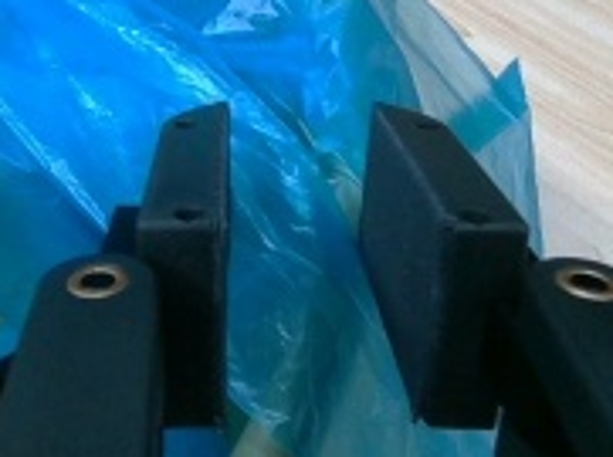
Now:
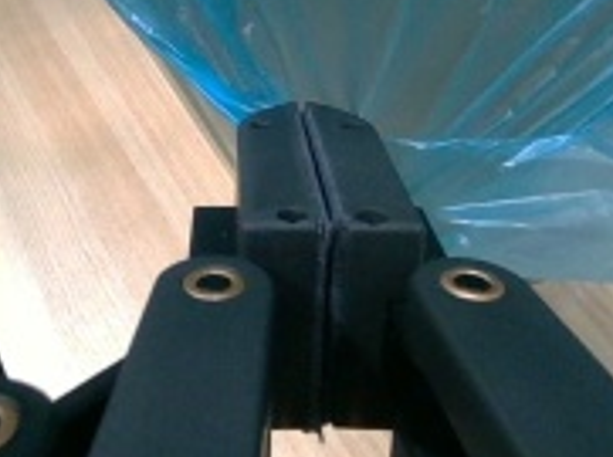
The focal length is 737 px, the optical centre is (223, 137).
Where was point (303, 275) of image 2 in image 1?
on the gripper
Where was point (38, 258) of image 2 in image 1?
out of view
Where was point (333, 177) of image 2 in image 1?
on the gripper
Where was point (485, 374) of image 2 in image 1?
on the gripper
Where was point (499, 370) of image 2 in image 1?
on the gripper
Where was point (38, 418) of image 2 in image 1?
on the gripper
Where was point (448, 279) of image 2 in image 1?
on the gripper
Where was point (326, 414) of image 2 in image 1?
on the gripper
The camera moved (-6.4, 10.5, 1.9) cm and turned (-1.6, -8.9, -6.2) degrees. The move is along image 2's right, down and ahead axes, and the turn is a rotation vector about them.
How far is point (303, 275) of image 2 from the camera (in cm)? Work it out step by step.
In image 1: it moves with the camera, so can't triangulate
Depth by eye ≈ 8.1 cm
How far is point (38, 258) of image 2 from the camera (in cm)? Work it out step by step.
In image 1: out of view, so can't triangulate
Depth by eye ≈ 29.2 cm
